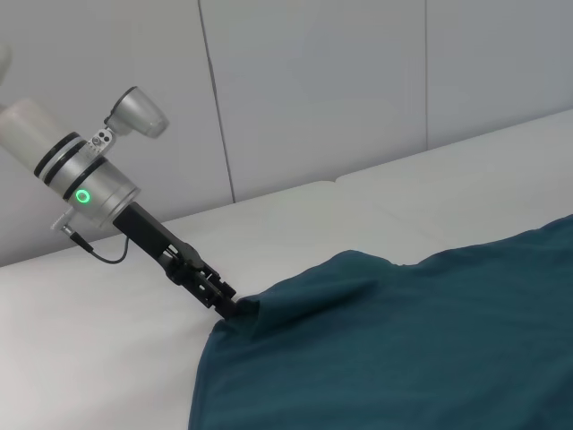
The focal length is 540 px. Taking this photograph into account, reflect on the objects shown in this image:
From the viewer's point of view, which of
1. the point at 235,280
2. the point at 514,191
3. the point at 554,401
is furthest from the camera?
the point at 514,191

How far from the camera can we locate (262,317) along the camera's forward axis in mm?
530

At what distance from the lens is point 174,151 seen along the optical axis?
82.3 cm

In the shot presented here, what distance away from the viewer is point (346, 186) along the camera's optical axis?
0.905m

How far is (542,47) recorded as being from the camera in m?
1.063

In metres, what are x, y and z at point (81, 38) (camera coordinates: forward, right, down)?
(0.711, -0.272, -0.232)

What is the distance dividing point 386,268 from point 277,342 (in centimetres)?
16.3

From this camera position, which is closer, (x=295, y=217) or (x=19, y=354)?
(x=19, y=354)

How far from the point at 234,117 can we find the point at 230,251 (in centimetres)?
22.8

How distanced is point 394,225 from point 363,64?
307mm

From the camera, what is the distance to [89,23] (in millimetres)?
708

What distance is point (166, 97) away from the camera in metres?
0.785

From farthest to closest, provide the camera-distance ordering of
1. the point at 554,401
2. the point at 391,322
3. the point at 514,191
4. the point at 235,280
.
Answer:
the point at 514,191 → the point at 235,280 → the point at 391,322 → the point at 554,401

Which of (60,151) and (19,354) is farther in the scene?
(19,354)

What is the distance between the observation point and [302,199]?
0.875 metres

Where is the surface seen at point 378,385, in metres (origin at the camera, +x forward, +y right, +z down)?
(0.452, 0.071, 0.140)

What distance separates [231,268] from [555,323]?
37.0cm

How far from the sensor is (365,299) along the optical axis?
559mm

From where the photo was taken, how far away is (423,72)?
96.2cm

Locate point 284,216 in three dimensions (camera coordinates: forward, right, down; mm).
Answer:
(819, -12, -1)

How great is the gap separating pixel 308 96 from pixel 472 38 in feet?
1.102

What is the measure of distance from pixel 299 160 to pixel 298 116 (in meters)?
0.078

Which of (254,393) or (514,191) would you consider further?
(514,191)
